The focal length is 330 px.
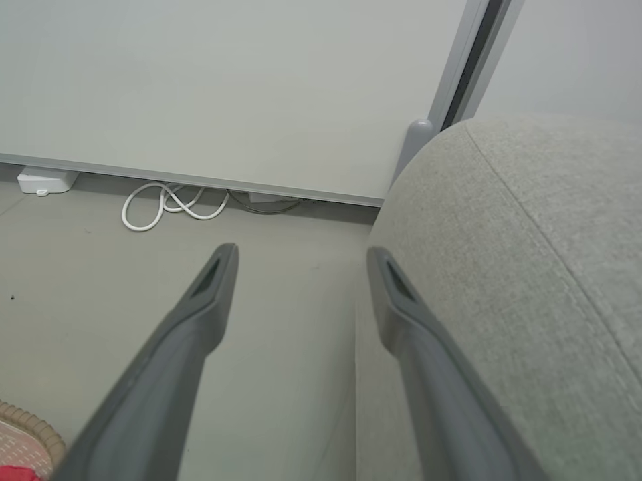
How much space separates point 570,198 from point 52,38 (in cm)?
67.4

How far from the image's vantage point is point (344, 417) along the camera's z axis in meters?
0.403

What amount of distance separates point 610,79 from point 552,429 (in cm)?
61.7

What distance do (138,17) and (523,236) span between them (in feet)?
1.838

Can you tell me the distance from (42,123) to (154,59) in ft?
0.846

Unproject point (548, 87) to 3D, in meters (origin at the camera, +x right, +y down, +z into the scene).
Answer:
(0.351, -0.238, 0.508)

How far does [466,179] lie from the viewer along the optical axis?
21.7cm

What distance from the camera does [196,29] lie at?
17.98 inches

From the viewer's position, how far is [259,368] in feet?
1.417

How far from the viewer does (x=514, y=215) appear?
0.561ft

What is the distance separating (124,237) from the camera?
1.878ft

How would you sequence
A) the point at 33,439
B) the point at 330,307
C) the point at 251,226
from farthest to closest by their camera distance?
the point at 251,226
the point at 330,307
the point at 33,439

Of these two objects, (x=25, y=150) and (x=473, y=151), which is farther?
(x=25, y=150)

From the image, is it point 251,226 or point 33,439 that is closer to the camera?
point 33,439

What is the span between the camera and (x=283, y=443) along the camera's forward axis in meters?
0.369

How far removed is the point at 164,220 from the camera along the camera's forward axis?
62.2 cm

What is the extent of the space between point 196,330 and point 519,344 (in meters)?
0.121

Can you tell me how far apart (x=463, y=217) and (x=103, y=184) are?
0.743 meters

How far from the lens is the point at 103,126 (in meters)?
0.548

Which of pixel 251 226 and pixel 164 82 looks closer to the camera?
pixel 164 82

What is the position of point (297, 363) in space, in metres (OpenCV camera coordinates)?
(-0.033, 0.169, 0.447)

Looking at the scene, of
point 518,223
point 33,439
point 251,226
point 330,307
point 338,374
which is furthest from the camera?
point 251,226

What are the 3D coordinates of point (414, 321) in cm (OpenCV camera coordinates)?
(2.2, 1.9, 7.7)
